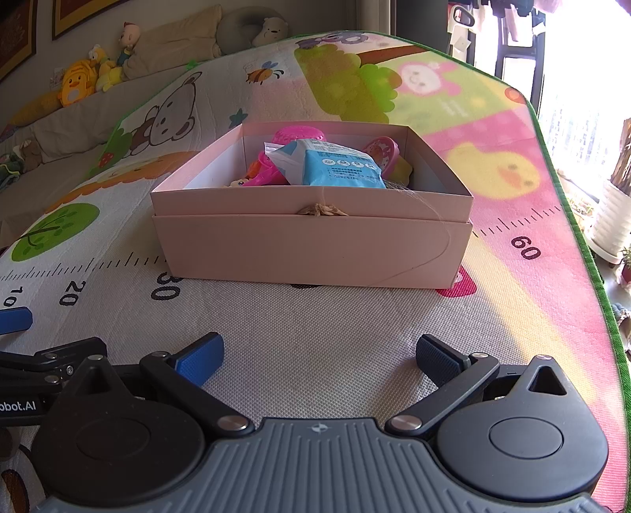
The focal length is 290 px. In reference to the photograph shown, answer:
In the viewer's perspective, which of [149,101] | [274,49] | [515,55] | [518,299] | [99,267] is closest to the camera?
[518,299]

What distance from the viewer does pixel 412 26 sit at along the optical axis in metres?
0.759

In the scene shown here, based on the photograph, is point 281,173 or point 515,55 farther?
point 515,55

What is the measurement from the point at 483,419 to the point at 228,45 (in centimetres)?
138.9

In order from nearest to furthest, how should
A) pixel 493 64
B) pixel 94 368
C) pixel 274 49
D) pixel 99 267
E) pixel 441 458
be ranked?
1. pixel 441 458
2. pixel 94 368
3. pixel 99 267
4. pixel 274 49
5. pixel 493 64

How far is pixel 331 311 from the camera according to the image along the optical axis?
0.178 meters

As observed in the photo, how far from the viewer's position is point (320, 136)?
0.892 ft

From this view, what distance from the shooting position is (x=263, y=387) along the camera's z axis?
0.137m

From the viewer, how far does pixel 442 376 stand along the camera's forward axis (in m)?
0.102

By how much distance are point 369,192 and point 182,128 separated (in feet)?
2.004

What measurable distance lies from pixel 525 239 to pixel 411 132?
161mm

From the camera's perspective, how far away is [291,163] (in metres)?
0.232

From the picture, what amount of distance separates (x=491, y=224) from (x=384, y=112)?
270 millimetres

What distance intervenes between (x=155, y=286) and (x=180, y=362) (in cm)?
13.1

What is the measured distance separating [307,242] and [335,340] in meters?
0.059

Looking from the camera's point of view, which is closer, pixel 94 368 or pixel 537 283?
pixel 94 368

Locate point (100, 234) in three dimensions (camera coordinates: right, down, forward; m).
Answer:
(-0.241, -0.034, 0.258)

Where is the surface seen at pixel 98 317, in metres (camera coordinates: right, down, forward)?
(-0.162, 0.038, 0.168)

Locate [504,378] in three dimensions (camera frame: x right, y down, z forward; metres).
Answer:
(0.058, 0.035, 0.074)

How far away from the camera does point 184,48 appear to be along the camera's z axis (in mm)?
915

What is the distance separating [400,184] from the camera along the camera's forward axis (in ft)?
0.944

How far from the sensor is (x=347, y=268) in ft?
0.602

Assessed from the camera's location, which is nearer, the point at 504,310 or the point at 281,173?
the point at 504,310
